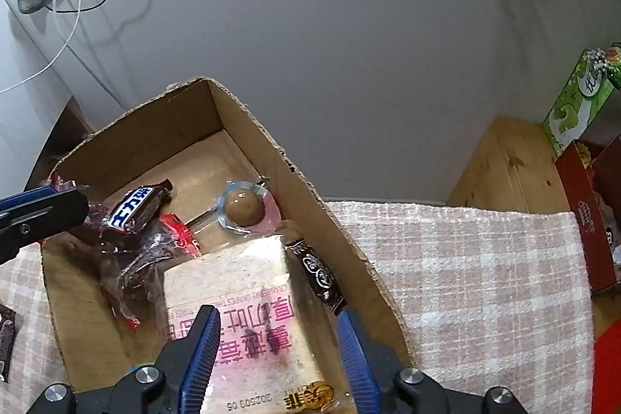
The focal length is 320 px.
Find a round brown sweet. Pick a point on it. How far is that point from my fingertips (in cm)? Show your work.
Where the fingertips would meet: pixel (278, 322), depth ≈ 12.9 cm
Round brown sweet: pixel (244, 208), depth ≈ 22.2 cm
Forward = object depth - fingertip depth = 22.2 - 12.9 = 9.3 cm
Right of the fingertips ≈ -2.4 cm
Down from the fingertips ≈ -5.5 cm
Total distance = √(forward² + right² + down²) = √(9.3² + (-2.4)² + (-5.5)²) = 11.1 cm
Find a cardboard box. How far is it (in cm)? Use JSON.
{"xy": [195, 136], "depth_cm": 26.9}
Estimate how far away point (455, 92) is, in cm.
51.2
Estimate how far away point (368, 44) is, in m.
0.457
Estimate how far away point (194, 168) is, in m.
0.260
